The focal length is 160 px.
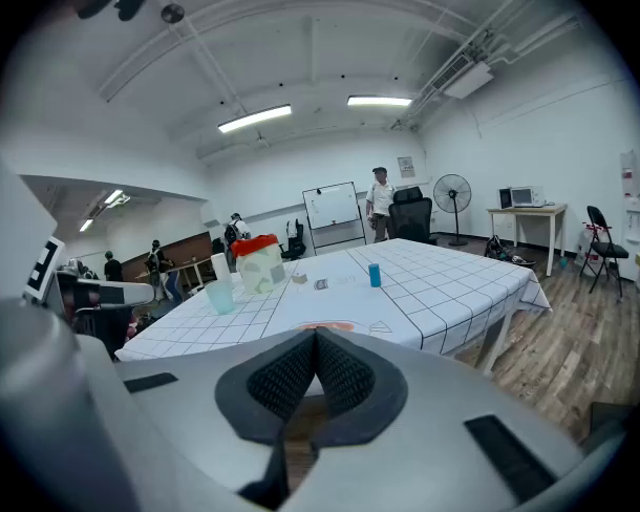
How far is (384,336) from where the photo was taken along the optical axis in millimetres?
246

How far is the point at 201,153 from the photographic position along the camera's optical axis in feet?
9.032

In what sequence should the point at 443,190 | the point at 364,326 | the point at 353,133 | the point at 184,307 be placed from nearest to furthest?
the point at 364,326 → the point at 184,307 → the point at 443,190 → the point at 353,133

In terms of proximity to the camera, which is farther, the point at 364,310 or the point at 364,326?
the point at 364,310

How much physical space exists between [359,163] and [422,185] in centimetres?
181.7

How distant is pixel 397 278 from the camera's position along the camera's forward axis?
0.445 meters

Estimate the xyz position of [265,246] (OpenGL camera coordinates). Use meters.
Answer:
(-0.193, 0.035, -0.548)

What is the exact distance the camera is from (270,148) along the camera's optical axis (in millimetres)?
3248

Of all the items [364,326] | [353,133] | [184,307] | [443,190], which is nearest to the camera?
[364,326]

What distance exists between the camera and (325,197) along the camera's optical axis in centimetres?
340.3

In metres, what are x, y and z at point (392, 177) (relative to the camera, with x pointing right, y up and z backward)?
(1.830, 1.941, -3.502)

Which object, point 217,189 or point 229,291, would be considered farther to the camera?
point 217,189

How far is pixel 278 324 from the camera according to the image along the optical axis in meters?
0.347

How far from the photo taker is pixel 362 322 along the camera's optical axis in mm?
297

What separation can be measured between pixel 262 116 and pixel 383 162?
2.919 m

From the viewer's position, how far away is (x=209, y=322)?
15.39 inches

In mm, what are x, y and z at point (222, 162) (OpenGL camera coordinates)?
(-2436, 2341, -3226)

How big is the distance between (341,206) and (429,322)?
3458 millimetres

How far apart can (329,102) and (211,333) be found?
3831mm

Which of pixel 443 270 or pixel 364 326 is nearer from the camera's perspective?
pixel 364 326

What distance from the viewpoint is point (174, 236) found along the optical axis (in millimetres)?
3448

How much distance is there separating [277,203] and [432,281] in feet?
11.969

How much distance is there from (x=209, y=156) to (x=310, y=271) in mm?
4129
